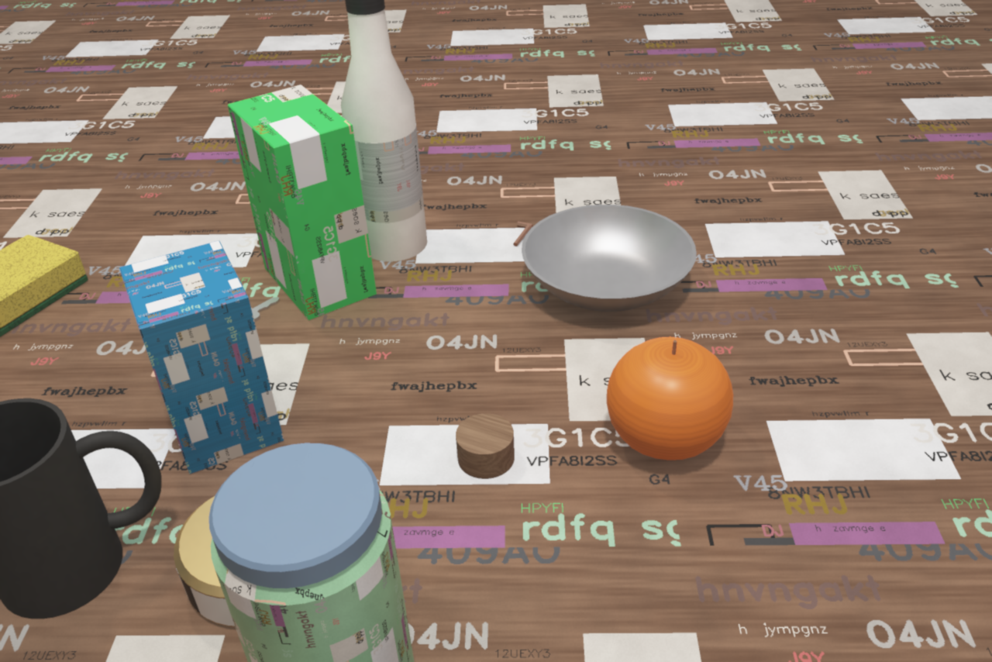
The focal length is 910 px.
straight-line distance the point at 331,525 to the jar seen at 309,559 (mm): 19
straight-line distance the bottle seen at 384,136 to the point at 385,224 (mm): 82
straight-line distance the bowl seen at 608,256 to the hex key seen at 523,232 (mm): 86
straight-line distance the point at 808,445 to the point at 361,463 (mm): 337
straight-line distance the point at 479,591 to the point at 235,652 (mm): 140
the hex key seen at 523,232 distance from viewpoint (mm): 836
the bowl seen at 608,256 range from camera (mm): 799
